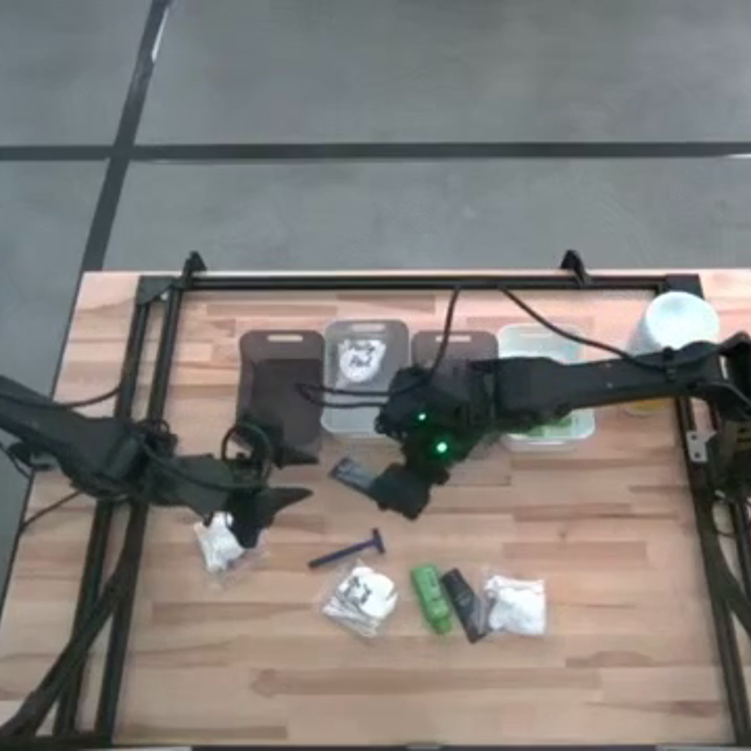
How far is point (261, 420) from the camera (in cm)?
80.4
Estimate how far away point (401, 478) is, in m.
0.747
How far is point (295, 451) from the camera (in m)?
0.866
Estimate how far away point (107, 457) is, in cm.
73.9
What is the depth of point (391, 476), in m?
0.740
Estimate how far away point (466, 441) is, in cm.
76.4
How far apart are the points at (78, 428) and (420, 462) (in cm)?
38.9
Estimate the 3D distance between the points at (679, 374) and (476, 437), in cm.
22.7
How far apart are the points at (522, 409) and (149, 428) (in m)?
0.428
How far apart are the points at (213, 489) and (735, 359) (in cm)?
57.7
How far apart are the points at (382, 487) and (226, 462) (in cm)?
21.0
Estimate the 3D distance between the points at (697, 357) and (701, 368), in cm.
1.2
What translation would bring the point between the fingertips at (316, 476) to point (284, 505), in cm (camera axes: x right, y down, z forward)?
-3.8, 3.5, -2.1
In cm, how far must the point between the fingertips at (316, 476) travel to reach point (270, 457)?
8.6
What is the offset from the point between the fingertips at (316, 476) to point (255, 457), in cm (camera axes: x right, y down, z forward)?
-6.7, -3.3, -6.3
